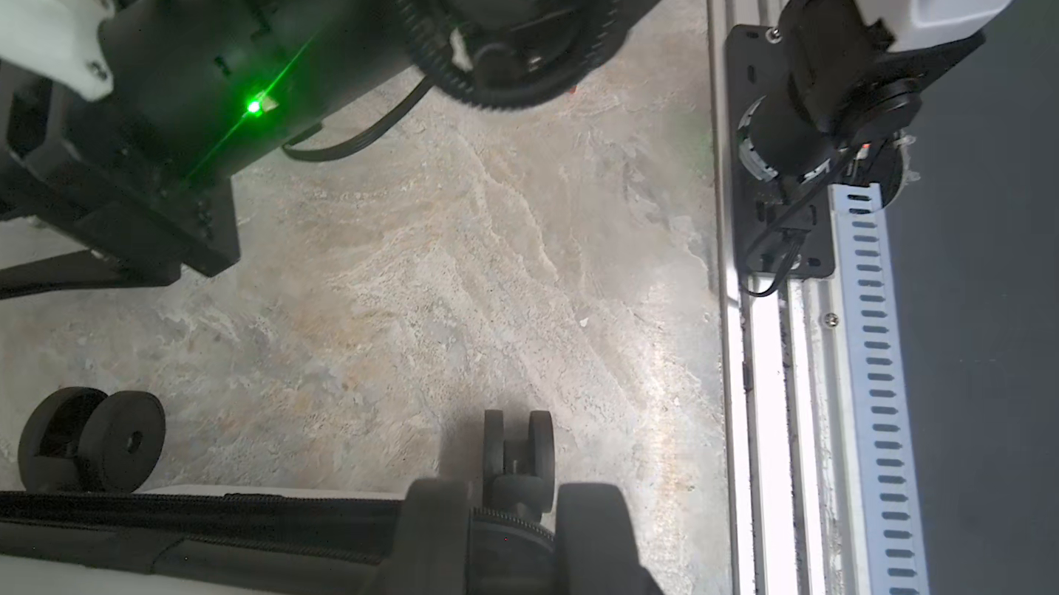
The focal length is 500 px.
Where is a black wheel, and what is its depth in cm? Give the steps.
Pixel: (123, 435)
Edge pixels: (80, 442), (163, 442)
Apparent size = 163 - 80 = 83 px
Physical size ≈ 4.8 cm
Depth = focal length * physical size / apparent size = 500 * 4.8 / 83 = 28.9 cm
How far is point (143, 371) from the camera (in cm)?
32.7
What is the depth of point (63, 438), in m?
0.26
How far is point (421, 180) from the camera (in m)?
0.38
